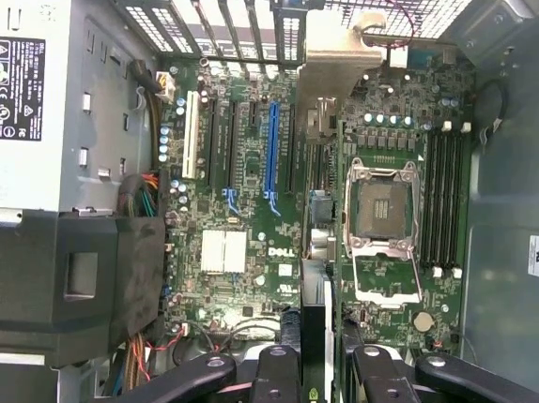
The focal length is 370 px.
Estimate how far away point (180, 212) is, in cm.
37.6
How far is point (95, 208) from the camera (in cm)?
27.4
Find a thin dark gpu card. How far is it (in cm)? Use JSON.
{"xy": [316, 356], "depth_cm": 12.9}
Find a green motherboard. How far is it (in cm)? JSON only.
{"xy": [244, 254], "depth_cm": 37.3}
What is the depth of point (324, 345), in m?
0.130
